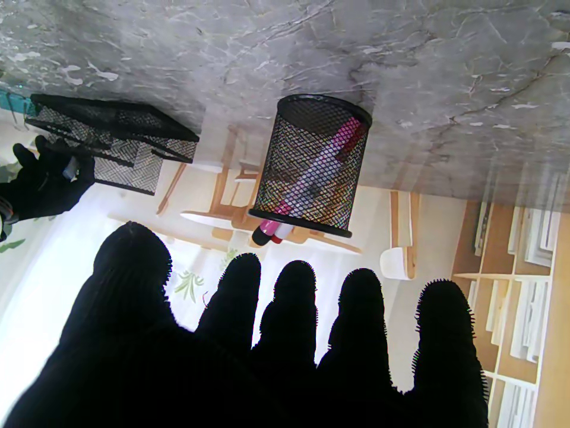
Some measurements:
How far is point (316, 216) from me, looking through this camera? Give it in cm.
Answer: Point (316, 216) sits about 25.0cm away.
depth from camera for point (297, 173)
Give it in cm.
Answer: Looks like 25.8cm.
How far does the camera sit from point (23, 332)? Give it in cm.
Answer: Looks like 78.8cm.
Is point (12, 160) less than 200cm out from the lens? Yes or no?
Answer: yes
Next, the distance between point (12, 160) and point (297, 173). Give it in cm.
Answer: That's roughly 110.4cm.
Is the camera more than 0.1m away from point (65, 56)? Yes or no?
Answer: yes
